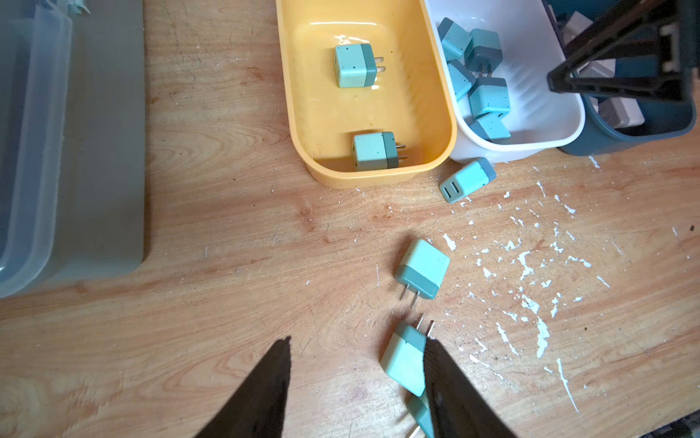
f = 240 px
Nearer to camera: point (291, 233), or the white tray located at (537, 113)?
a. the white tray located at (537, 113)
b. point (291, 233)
b
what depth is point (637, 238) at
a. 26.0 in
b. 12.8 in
b
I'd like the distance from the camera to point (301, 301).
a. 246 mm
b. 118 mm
a
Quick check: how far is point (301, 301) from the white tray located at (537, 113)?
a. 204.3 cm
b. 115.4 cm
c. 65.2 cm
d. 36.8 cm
d
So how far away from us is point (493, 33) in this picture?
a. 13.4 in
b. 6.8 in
a
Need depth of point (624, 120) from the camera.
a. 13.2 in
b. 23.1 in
a
